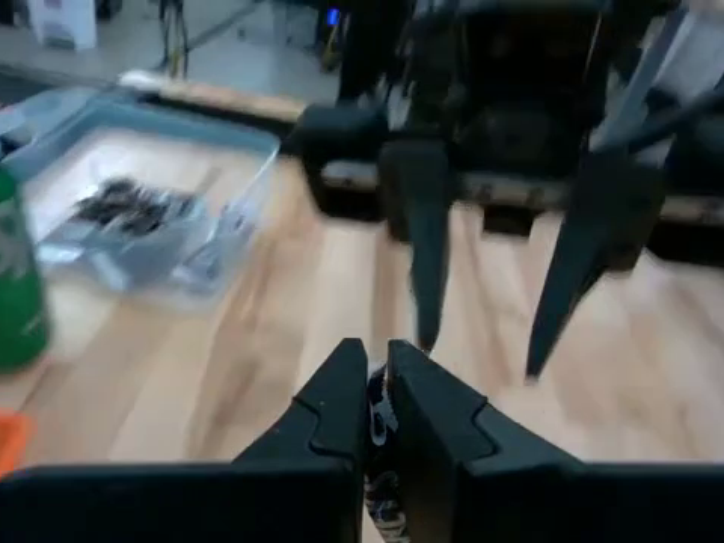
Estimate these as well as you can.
is point (676, 305) nearer to camera compared to point (101, 388)
(a) No (b) Yes
a

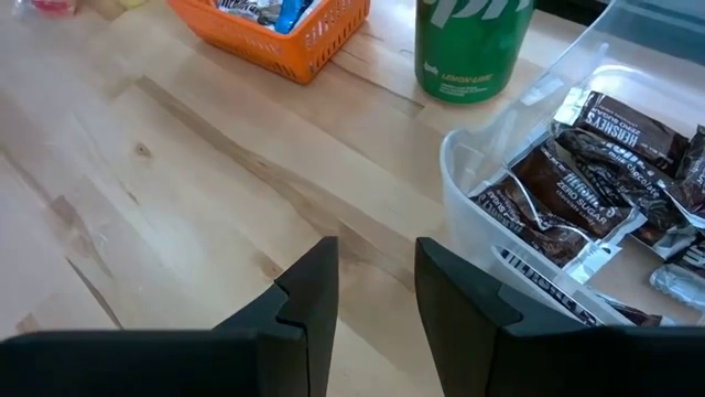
is point (411, 111) nearer to camera compared to point (477, 64)
(a) Yes (b) No
b

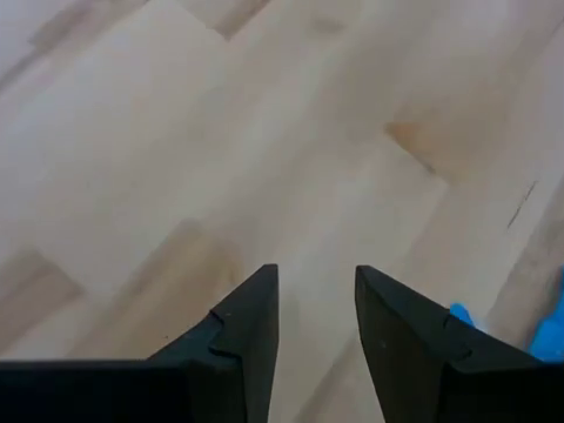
is point (94, 223) nearer to camera compared to point (467, 71)
(a) No (b) Yes
b

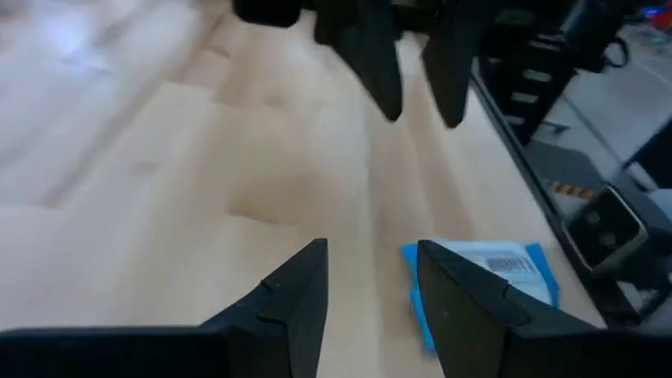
is point (106, 252) nearer to camera compared to point (72, 84)
(a) Yes (b) No
a

